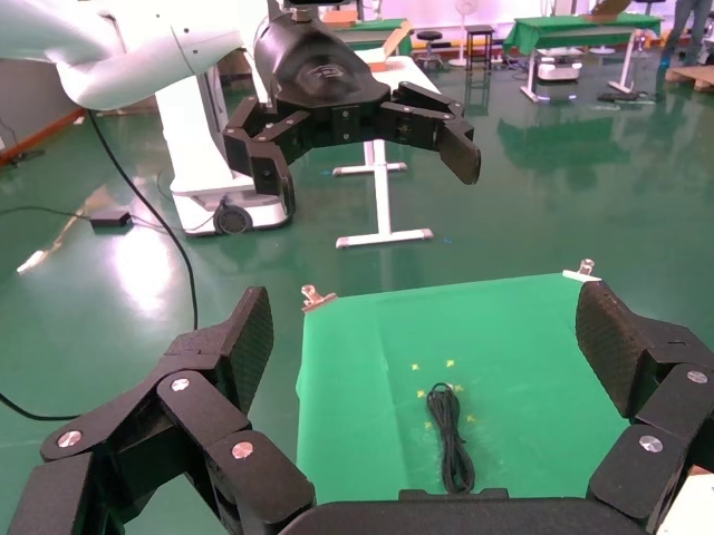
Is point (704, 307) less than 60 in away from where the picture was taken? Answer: yes
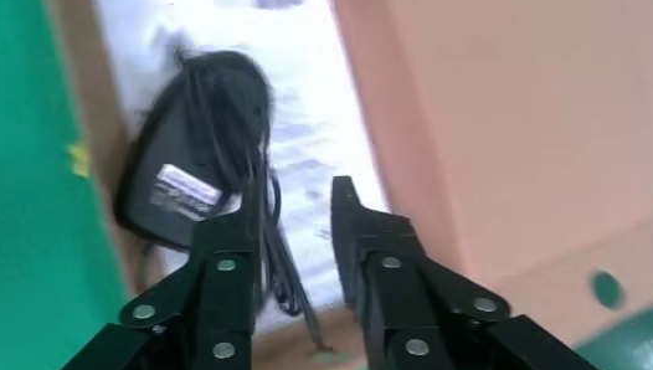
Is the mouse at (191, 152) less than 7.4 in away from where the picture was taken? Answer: no
